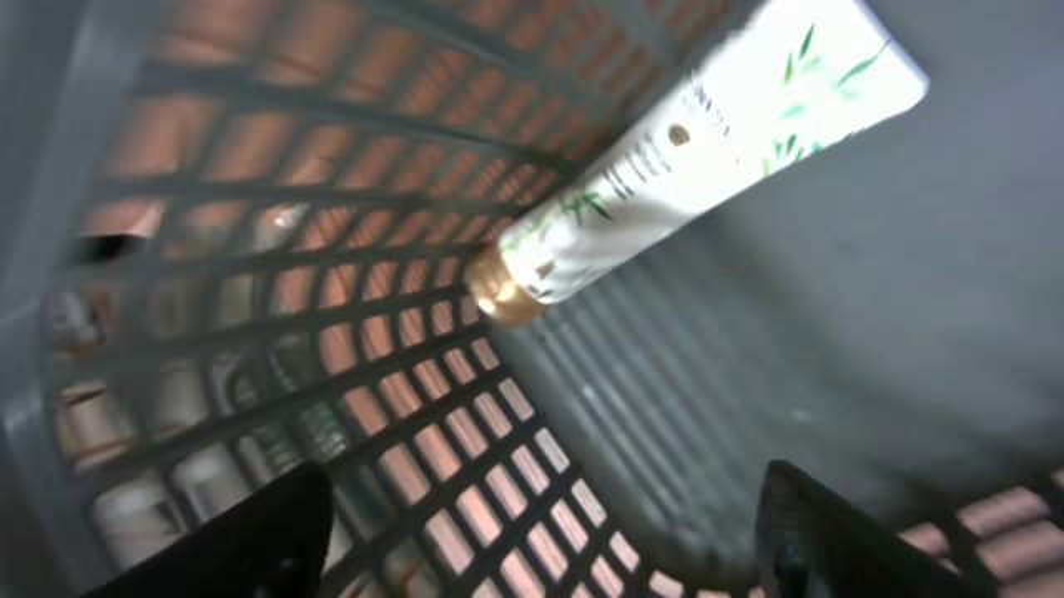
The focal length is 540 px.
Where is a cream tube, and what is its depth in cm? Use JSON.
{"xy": [810, 75], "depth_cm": 21.9}
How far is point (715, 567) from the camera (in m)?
0.290
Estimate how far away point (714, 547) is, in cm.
29.7
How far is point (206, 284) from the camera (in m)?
0.188
